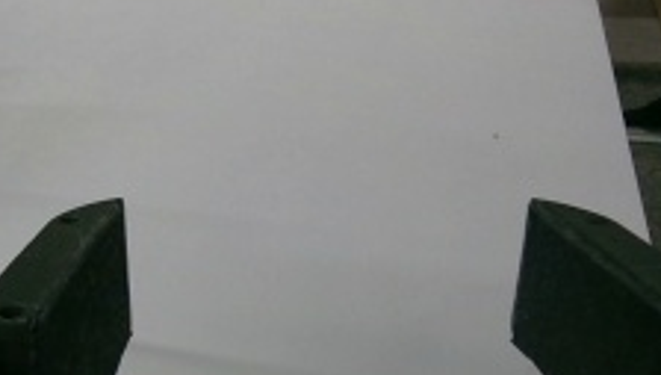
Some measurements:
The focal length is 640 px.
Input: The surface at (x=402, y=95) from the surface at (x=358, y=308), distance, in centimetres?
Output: 13.5 centimetres
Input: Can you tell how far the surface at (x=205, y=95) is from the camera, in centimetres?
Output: 33.6 centimetres
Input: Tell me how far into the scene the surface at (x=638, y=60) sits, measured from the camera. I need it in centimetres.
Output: 145.1 centimetres
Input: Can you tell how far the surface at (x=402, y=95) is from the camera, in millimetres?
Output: 327 millimetres
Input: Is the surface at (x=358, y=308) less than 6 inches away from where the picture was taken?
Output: no
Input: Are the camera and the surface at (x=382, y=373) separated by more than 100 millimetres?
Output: yes
